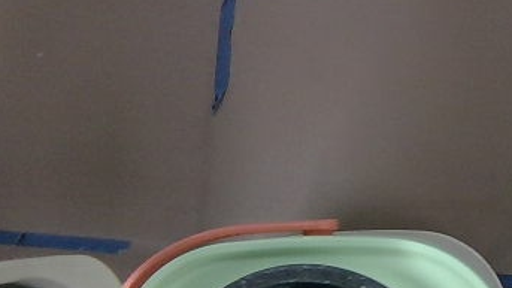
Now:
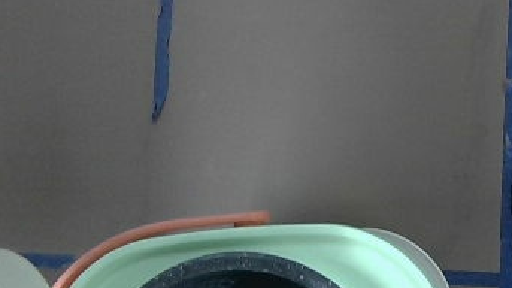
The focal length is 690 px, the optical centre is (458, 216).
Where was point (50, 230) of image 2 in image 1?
[108, 214]
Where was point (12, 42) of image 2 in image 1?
[76, 25]
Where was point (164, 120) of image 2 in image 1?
[224, 109]
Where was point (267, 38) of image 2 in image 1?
[330, 31]
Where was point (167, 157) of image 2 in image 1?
[226, 147]
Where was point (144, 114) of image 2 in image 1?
[204, 102]
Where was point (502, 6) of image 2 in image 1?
out of view
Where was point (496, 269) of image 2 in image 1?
out of view
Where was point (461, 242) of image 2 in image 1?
out of view
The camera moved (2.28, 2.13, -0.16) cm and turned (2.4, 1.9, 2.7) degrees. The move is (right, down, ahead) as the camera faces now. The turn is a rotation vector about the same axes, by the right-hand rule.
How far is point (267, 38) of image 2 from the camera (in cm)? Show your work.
In image 1: (330, 31)
Lens distortion: small
Without the rotation = (330, 31) rotated by (-2.4, -1.9, -2.7) degrees = (300, 67)
Parallax in x = 300 - 267 = 33 px
Pixels from centre = 300 - 458 = -158 px
Depth = (focal length * move right - pixels from centre * move ahead) / parallax = (690 * 2.28 - (-158) * (-0.16)) / 33 = (1573.2 - 25.28) / 33 = 1547.92 / 33 = 46.9 cm
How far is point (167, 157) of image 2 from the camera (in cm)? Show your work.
In image 1: (226, 147)
Lens distortion: small
Without the rotation = (226, 147) rotated by (-2.4, -1.9, -2.7) degrees = (199, 187)
Parallax in x = 199 - 167 = 32 px
Pixels from centre = 199 - 458 = -259 px
Depth = (focal length * move right - pixels from centre * move ahead) / parallax = (690 * 2.28 - (-259) * (-0.16)) / 32 = (1573.2 - 41.44) / 32 = 1531.76 / 32 = 47.9 cm
